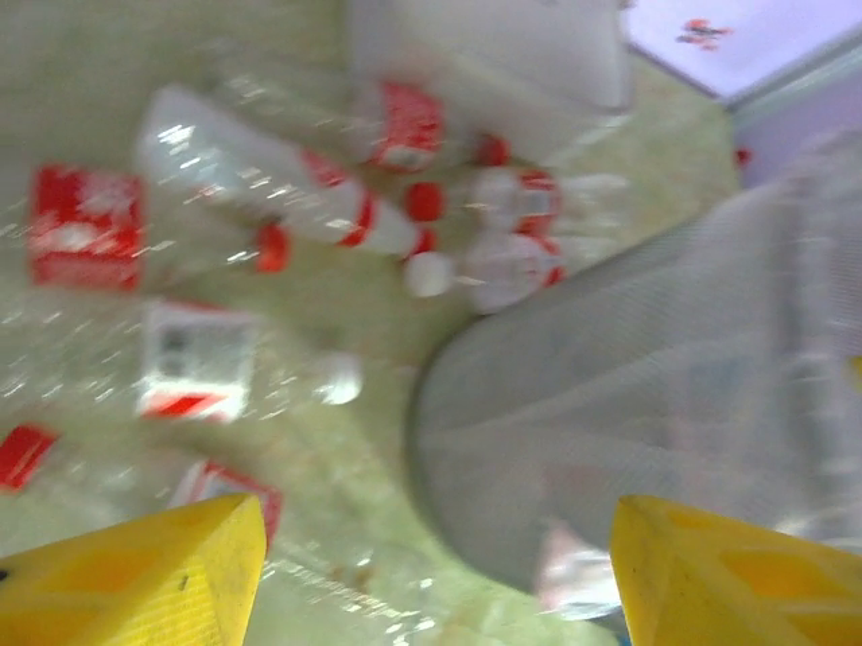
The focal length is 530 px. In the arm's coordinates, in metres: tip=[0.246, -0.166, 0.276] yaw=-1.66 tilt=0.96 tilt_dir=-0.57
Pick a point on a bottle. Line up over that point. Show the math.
Bottle: pixel (391, 127)
Spot straight below the gripper: (186, 482)
Error right in the picture ≈ 0.090 m
Error up in the picture ≈ 0.244 m
Picture right, in the arm's axes = (cos(yaw), sin(yaw)) = (cos(-1.66), sin(-1.66)) = (-0.089, -0.996)
Picture up, in the arm's axes = (-sin(yaw), cos(yaw)) = (0.996, -0.089)
Move = error right × picture right + error up × picture up = 0.090 × (-0.089, -0.996) + 0.244 × (0.996, -0.089) = (0.235, -0.111) m
New position = tip + move = (0.246, -0.166) + (0.235, -0.111) = (0.481, -0.277) m
Distance to move = √(0.235² + (-0.111)²) = 0.260 m
Already lined up (within 0.02 m)? 0.260 ≥ 0.02, so no
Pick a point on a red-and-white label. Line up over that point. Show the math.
Red-and-white label: pixel (85, 218)
Spot straight below the gripper: (186, 482)
Error right in the picture ≈ -0.074 m
Error up in the picture ≈ 0.121 m
Picture right, in the arm's axes = (cos(yaw), sin(yaw)) = (cos(-1.66), sin(-1.66)) = (-0.089, -0.996)
Picture up, in the arm's axes = (-sin(yaw), cos(yaw)) = (0.996, -0.089)
Move = error right × picture right + error up × picture up = -0.074 × (-0.089, -0.996) + 0.121 × (0.996, -0.089) = (0.127, 0.063) m
New position = tip + move = (0.246, -0.166) + (0.127, 0.063) = (0.373, -0.103) m
Distance to move = √(0.127² + 0.063²) = 0.142 m
Already lined up (within 0.02 m)? 0.142 ≥ 0.02, so no
